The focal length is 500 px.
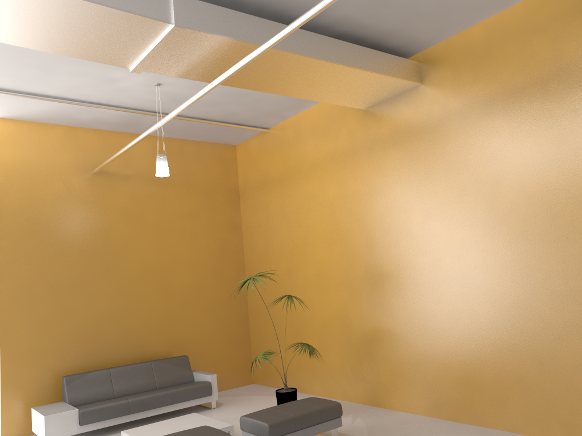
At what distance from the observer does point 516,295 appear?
17.5 ft

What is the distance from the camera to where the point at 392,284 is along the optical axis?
262 inches

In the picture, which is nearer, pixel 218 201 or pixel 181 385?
pixel 181 385

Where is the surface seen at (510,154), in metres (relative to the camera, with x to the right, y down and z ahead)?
(2.35, -0.68, 5.39)

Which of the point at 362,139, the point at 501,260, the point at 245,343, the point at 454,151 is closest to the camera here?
the point at 501,260

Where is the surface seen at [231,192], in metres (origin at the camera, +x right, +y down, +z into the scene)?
(-1.13, -0.48, 9.53)

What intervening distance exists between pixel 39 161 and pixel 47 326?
8.02 feet

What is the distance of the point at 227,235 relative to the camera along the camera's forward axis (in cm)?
933

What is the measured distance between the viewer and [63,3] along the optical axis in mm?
3824

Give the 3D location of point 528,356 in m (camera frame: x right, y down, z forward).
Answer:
(2.46, 1.43, 5.21)

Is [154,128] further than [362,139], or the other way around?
[362,139]

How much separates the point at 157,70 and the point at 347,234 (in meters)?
3.56

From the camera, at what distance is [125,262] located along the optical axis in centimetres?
810

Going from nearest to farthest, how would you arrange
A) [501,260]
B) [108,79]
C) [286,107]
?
[501,260], [108,79], [286,107]

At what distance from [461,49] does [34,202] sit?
20.4 ft

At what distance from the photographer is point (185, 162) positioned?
9.03 meters

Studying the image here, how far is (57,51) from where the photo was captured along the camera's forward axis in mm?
4550

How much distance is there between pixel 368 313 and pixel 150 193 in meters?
4.16

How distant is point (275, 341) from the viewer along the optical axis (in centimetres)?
868

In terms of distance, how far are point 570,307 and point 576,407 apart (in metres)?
0.96

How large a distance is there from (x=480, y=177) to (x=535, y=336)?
5.85ft

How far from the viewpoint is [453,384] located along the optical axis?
5916 mm
